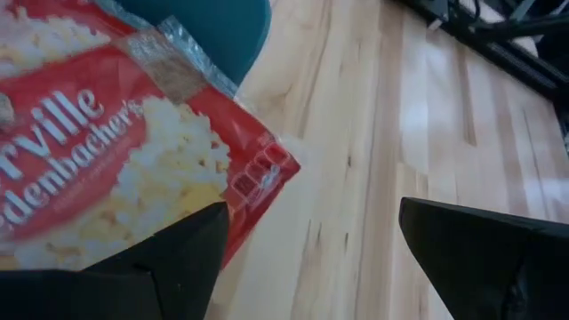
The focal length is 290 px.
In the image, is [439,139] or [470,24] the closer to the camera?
[439,139]

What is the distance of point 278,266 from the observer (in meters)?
0.219

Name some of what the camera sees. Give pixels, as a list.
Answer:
- top bag (116, 152)

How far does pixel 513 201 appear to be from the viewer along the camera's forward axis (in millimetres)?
382

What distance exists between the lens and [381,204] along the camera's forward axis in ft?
0.942

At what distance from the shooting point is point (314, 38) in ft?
1.202

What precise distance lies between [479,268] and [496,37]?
23.23 inches

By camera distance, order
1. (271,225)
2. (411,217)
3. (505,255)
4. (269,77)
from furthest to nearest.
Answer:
(269,77), (271,225), (411,217), (505,255)

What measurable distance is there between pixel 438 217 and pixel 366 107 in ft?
0.930

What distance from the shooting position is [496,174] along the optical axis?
0.394 metres

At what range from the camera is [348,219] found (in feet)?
0.865

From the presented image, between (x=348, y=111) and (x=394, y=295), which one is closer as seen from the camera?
(x=394, y=295)

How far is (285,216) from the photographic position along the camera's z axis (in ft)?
0.787

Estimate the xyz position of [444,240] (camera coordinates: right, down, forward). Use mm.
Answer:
(43, 21, 79)

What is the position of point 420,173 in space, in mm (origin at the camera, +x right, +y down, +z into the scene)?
(155, 13, 332)

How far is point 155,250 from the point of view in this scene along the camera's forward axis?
7.0cm

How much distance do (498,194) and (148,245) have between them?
43.6 cm
